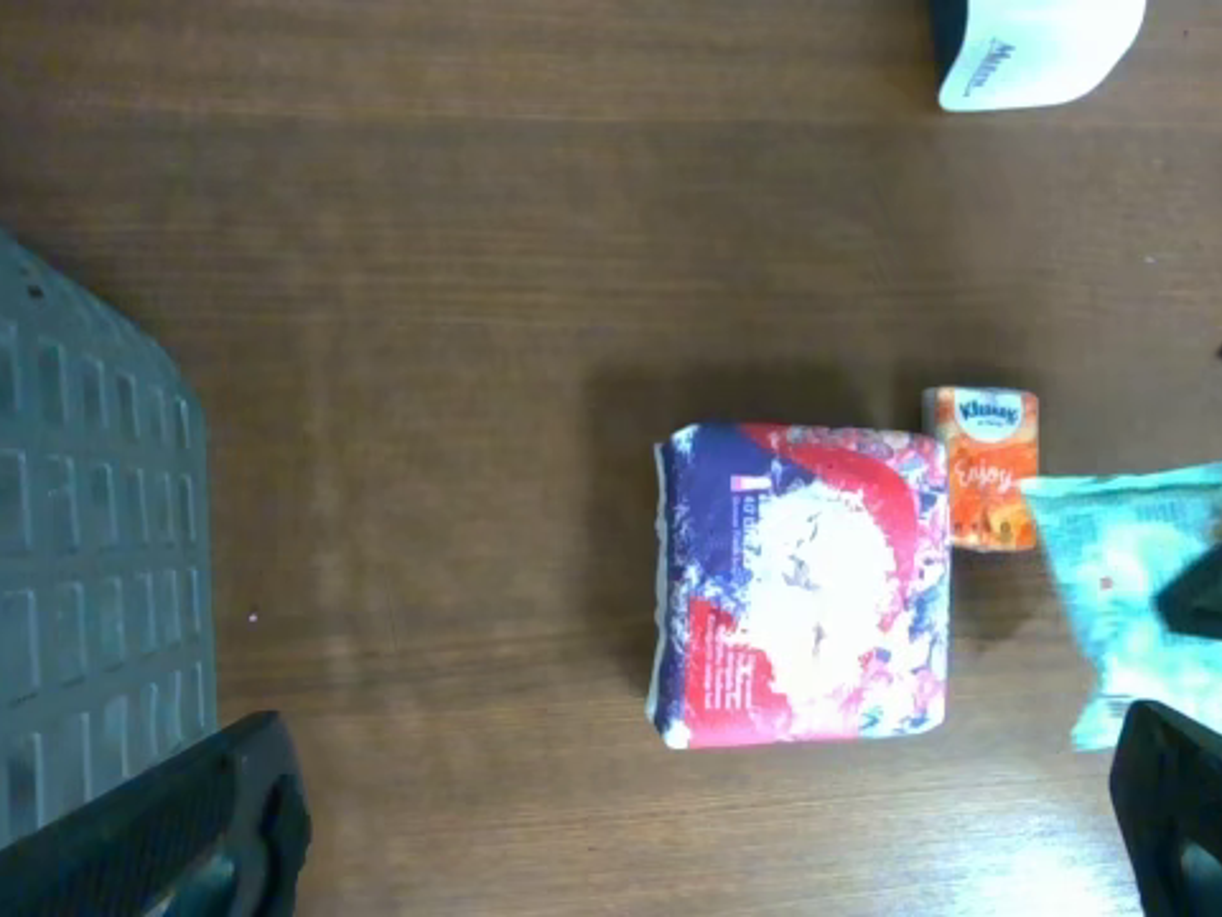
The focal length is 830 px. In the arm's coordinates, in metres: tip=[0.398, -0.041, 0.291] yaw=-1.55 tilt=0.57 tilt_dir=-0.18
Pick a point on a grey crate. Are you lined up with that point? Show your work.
Grey crate: pixel (57, 691)
Spot straight below the gripper: (629, 597)
Gap right in the picture ≈ -0.163 m
Gap up in the picture ≈ -0.019 m
Picture right, in the arm's axes = (cos(yaw), sin(yaw)) = (cos(-1.55), sin(-1.55)) = (0.021, -1.000)
Picture up, in the arm's axes = (-sin(yaw), cos(yaw)) = (1.000, 0.021)
Move = gap right · picture right + gap up · picture up = -0.163 · (0.021, -1.000) + (-0.019) · (1.000, 0.021) = (-0.022, 0.163) m
New position = tip + move = (0.398, -0.041) + (-0.022, 0.163) = (0.376, 0.122) m
Length of the move = √((-0.022)² + 0.163²) = 0.164 m
Lined up (within 0.02 m)? 0.164 ≥ 0.02, so no
